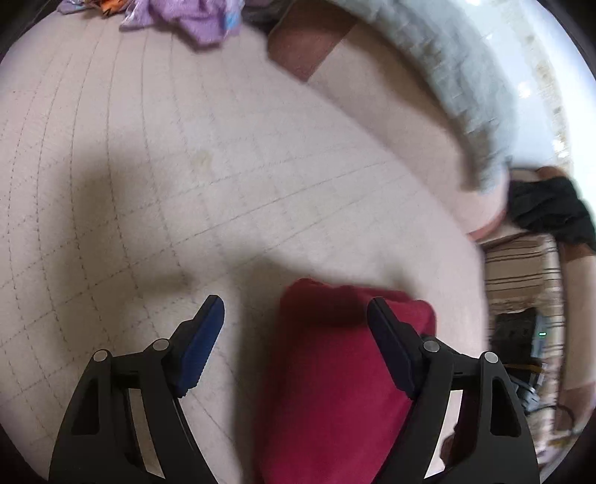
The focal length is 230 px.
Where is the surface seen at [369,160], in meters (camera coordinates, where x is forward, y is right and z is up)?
(0.330, 0.117, 0.131)

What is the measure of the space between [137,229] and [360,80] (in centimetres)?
38.5

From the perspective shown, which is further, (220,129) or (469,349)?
(469,349)

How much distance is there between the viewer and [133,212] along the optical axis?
5.42 inches

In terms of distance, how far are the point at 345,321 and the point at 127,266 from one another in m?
0.15

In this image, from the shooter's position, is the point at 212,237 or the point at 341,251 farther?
the point at 341,251

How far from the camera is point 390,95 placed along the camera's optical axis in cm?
31.3

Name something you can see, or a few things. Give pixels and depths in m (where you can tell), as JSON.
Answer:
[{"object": "beige quilted bed cover", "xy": [148, 167], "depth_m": 0.150}, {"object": "dark red garment", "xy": [335, 372], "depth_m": 0.132}, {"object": "black cloth", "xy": [548, 208]}, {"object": "striped seat", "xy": [522, 275]}, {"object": "grey quilt", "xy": [465, 86]}]

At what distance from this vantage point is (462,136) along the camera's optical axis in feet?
1.06

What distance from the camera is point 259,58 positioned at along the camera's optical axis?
26.7cm

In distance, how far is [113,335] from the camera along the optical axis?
0.358 ft

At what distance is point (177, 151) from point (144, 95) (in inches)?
3.28

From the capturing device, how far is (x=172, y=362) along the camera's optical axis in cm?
6.4

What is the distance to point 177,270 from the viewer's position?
0.15m

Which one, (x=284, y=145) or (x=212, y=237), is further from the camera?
(x=284, y=145)

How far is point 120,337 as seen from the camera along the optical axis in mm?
112

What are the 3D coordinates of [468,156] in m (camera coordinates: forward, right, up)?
(0.362, 0.372, 0.188)

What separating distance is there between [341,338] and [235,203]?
0.442 feet
